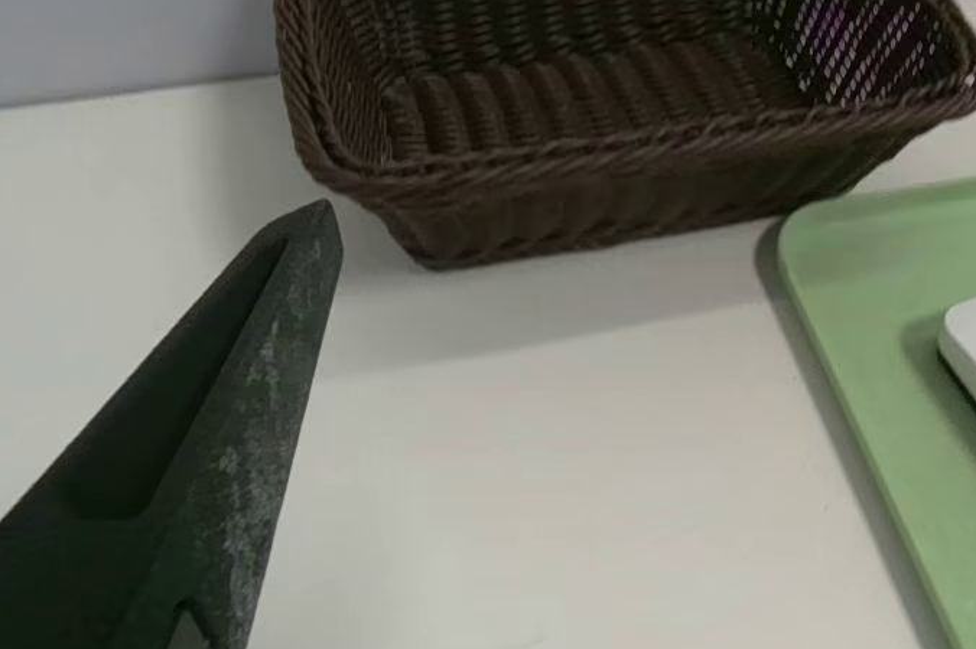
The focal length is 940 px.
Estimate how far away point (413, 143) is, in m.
0.479
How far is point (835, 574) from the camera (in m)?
0.360
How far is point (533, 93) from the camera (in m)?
0.510
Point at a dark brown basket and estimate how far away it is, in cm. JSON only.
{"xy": [608, 55], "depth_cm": 53.3}
